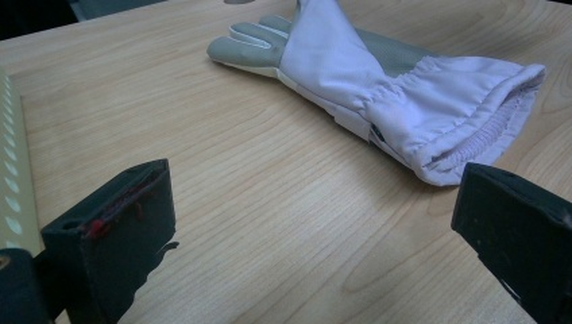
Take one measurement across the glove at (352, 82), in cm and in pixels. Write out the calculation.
Physical size: about 24.1 cm
Edges: (215, 39), (516, 134)
Apparent size = sqrt((516 - 215)^2 + (134 - 39)^2) = 316 px
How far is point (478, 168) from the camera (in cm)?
8.3
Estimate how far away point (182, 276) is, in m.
0.128
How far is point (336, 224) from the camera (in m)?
0.144
